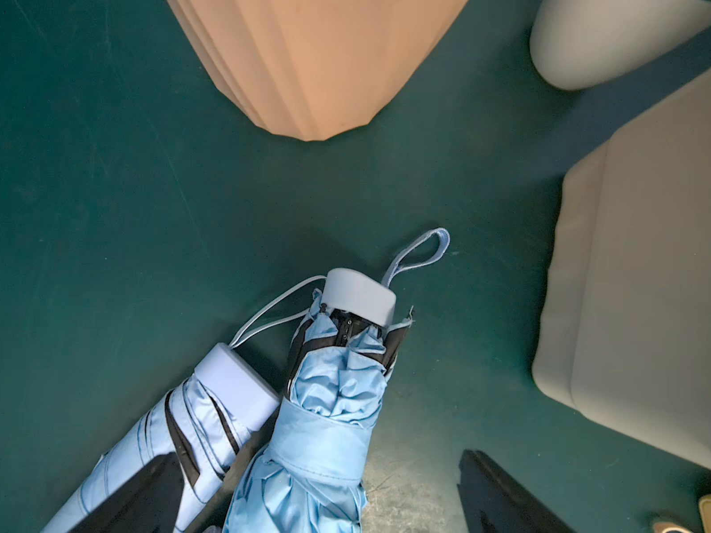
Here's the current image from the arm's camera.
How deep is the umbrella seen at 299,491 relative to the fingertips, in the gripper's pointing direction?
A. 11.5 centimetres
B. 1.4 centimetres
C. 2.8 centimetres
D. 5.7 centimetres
C
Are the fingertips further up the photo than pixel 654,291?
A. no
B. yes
A
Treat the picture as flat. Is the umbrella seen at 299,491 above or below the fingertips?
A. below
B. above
A
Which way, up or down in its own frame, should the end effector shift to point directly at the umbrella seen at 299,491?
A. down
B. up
A
